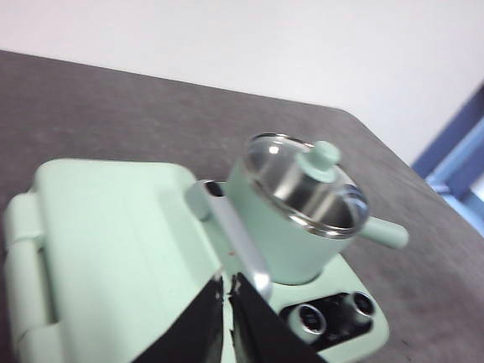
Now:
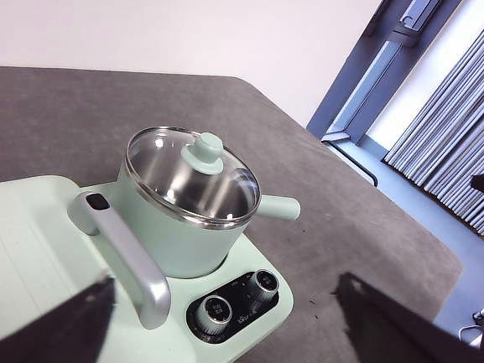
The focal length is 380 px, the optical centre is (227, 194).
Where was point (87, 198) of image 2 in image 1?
[206, 184]
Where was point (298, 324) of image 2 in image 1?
[387, 361]
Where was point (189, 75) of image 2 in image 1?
[296, 100]
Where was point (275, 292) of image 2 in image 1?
[370, 318]
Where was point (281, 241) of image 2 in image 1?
[375, 274]
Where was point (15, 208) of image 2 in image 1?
[142, 185]
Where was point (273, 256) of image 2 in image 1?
[365, 286]
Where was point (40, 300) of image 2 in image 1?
[155, 267]
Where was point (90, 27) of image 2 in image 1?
[215, 47]
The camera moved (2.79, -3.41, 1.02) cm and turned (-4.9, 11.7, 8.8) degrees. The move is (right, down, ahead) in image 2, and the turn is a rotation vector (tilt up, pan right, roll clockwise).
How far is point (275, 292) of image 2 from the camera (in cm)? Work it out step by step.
Match in image 1: (370, 318)
Lens distortion: small
Without the rotation = (370, 318) rotated by (4.9, -11.7, -8.8) degrees = (298, 261)
Disparity in y = 261 - 292 = -31 px
Pixels from centre = 261 - 194 = 67 px
Depth = (focal length * move down - pixels from centre * move ahead) / disparity = (380 * (-3.41) - 67 * 1.02) / (-31) = (-1295.8 - 68.34) / (-31) = -1364.14 / (-31) = 44.0 cm
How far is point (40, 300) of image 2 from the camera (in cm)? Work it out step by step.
Match in image 1: (155, 267)
Lens distortion: small
Without the rotation = (155, 267) rotated by (4.9, -11.7, -8.8) degrees = (83, 254)
Disparity in y = 254 - 300 = -46 px
Pixels from centre = 254 - 194 = 60 px
Depth = (focal length * move down - pixels from centre * move ahead) / disparity = (380 * (-3.41) - 60 * 1.02) / (-46) = (-1295.8 - 61.2) / (-46) = -1357 / (-46) = 29.5 cm
